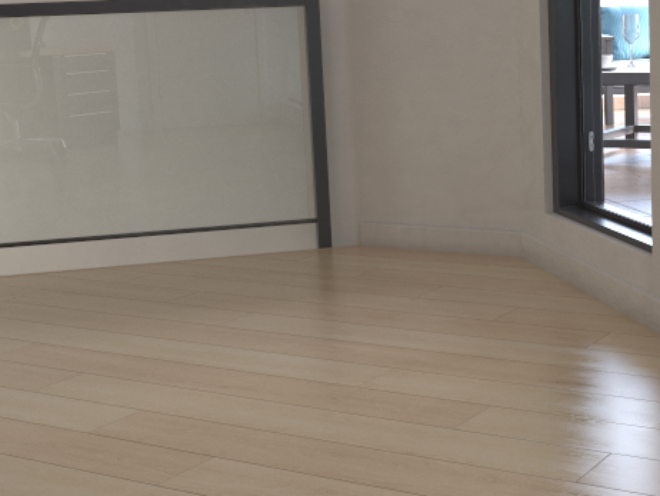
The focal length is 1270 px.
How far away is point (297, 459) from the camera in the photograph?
8.78ft

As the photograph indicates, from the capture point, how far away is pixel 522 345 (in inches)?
136

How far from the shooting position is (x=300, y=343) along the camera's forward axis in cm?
361

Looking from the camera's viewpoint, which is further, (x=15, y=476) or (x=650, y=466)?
(x=15, y=476)

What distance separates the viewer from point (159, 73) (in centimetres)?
485

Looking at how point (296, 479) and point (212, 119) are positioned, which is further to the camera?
point (212, 119)

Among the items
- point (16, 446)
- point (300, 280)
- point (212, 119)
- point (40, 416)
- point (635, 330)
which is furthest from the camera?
point (212, 119)

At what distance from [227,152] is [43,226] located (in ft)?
2.44

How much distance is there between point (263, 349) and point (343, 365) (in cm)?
30

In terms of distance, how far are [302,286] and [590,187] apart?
105 centimetres

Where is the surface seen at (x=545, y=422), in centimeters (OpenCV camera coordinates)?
(48, 39, 280)

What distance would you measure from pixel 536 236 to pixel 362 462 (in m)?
2.04

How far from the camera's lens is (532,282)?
4.22m

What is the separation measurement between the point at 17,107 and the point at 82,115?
0.76 feet

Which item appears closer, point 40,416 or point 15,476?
point 15,476

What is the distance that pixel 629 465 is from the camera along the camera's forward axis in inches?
98.9

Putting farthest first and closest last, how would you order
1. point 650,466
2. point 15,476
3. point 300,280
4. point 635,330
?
point 300,280 → point 635,330 → point 15,476 → point 650,466

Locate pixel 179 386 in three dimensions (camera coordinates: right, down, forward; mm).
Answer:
(-378, 350, 3263)

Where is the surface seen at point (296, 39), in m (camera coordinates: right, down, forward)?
(-0.13, -0.81, 4.91)

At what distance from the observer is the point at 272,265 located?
476 cm

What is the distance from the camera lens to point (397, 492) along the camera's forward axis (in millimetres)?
2458

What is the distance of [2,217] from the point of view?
4.84 m

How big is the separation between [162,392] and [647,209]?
2464 mm
